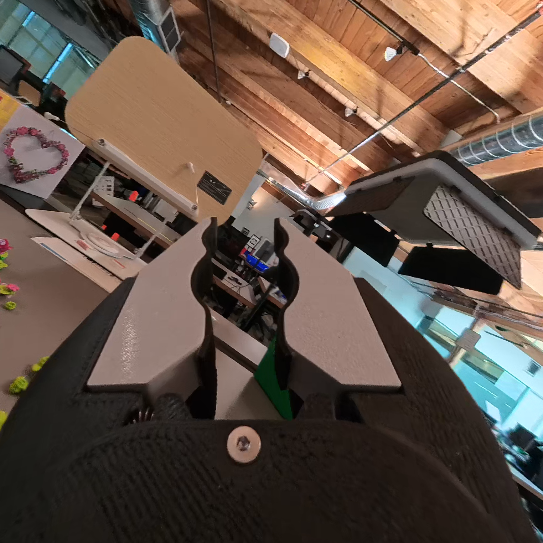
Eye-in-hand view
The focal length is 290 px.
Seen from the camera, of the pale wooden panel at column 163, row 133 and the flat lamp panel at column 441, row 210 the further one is the pale wooden panel.
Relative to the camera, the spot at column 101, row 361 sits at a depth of 6.8 cm.
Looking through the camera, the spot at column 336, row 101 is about 419.3 cm away.
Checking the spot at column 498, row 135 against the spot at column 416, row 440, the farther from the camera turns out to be the spot at column 498, row 135.
